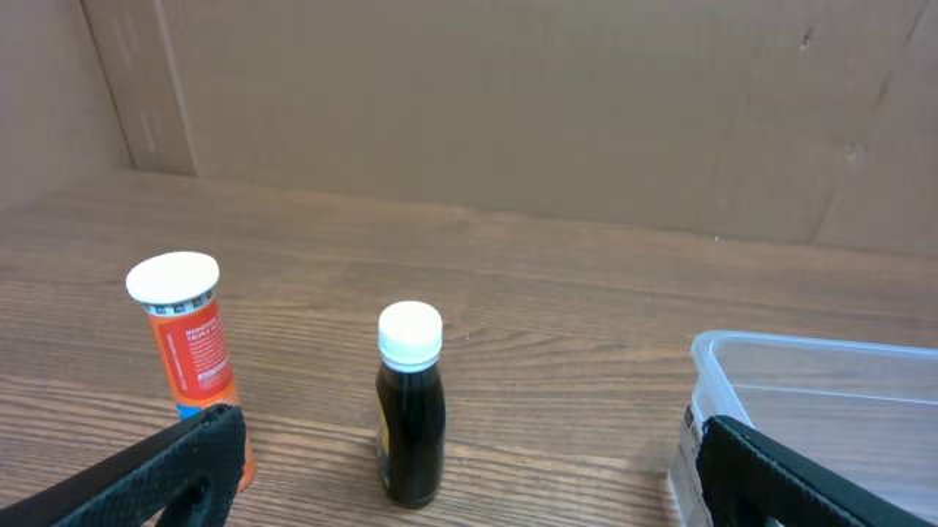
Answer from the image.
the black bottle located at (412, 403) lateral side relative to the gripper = left
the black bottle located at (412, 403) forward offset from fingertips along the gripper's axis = 10 cm
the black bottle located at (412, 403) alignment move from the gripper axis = 3 cm left, then 8 cm down
